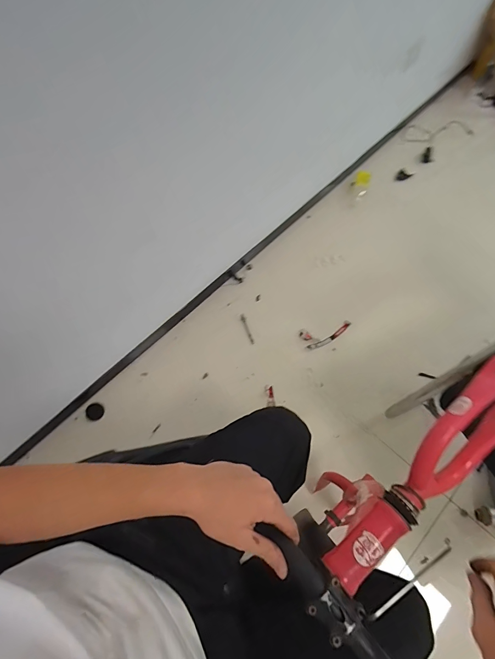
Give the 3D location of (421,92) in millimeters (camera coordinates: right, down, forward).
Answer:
(704, -957, 1414)

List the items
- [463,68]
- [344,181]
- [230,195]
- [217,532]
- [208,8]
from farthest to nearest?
[463,68] → [344,181] → [230,195] → [208,8] → [217,532]

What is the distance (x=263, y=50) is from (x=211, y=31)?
0.674ft

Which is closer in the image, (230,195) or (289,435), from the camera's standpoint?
(289,435)

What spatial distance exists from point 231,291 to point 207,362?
0.267 meters

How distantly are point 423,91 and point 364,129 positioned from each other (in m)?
0.399

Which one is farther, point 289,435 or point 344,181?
point 344,181

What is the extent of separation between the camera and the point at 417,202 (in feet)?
4.450

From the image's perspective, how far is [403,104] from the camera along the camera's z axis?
4.479 feet

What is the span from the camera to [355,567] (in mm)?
397

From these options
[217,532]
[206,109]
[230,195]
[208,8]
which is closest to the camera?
[217,532]

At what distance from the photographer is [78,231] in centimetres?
62.3

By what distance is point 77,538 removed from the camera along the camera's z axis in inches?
17.27

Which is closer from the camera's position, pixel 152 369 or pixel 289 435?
pixel 289 435

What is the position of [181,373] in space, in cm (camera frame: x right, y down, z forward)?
(-20.7, 13.7, 109.6)

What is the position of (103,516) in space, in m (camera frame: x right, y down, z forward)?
(-0.149, 0.195, 0.363)

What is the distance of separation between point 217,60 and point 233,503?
2.276 ft

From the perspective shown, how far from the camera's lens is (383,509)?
0.424 m

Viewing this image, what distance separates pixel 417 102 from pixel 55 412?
5.831 ft

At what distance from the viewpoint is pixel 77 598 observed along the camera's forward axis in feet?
1.193

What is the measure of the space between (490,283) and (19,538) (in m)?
1.408

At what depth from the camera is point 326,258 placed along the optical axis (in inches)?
51.22

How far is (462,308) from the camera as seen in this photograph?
47.26 inches
